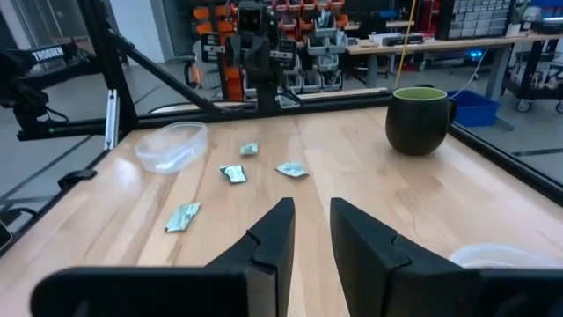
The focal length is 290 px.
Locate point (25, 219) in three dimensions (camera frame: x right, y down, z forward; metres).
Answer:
(-0.374, 0.086, 0.412)

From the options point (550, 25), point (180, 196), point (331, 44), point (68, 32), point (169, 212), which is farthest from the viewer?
point (68, 32)

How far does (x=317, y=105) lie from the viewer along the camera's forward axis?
0.751 metres

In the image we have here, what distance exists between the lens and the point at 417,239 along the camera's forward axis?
0.334 m

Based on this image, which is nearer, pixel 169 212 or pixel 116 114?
pixel 169 212

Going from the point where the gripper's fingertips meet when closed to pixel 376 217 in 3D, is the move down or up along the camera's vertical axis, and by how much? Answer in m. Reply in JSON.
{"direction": "down", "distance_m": 0.055}

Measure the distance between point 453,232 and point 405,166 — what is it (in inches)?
6.12

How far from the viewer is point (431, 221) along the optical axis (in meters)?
0.358

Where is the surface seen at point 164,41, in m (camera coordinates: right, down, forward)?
(-2.135, -2.137, 5.117)

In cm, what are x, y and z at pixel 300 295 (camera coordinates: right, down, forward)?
(1.8, 13.3, 28.0)

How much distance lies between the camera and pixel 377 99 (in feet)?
2.511

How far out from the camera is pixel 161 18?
496.9cm

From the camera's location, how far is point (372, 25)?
132.72 inches

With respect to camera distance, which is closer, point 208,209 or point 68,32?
point 208,209

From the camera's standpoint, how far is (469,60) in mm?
3926

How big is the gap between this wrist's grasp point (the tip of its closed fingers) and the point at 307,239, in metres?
0.251

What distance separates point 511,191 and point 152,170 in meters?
0.575

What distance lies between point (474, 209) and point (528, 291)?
40.5 centimetres

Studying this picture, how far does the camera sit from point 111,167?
1.805 feet

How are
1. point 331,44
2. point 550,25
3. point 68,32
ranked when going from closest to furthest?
point 331,44 → point 550,25 → point 68,32

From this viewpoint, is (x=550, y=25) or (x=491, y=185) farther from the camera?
(x=550, y=25)

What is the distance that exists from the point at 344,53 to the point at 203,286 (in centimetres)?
253.6

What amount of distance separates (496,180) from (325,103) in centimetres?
43.8

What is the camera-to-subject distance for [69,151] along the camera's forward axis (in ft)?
8.539

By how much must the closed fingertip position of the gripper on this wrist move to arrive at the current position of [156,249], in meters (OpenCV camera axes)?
(-0.165, 0.090, 0.238)

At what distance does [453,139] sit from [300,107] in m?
0.358

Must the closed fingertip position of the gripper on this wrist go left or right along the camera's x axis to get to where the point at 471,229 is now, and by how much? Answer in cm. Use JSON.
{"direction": "right", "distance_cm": 21.6}
